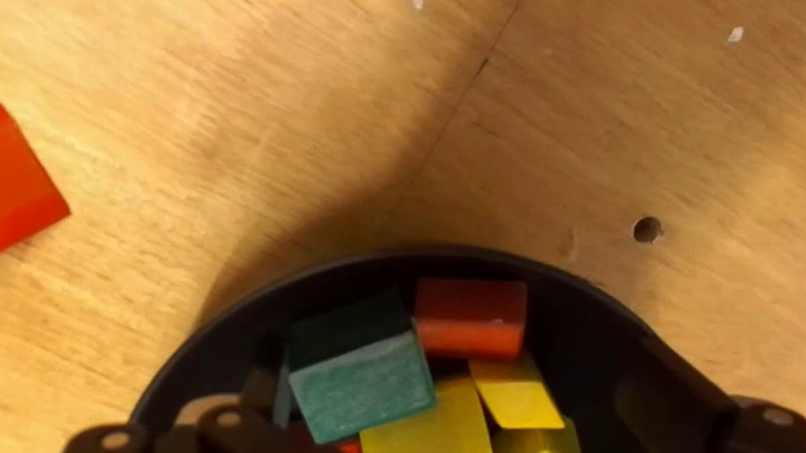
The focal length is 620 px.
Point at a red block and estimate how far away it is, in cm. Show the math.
Position in the image: (468, 310)
Endpoints: (415, 317), (525, 321)
Size in pixels = sqrt((525 - 415)^2 + (321 - 317)^2) = 110 px
Physical size: about 3.3 cm
Distance from the camera = focal length * physical size / size in pixels = 620 * 3.3 / 110 = 18.6 cm
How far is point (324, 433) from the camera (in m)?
0.187
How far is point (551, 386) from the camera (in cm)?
21.6
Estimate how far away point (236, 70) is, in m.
0.192
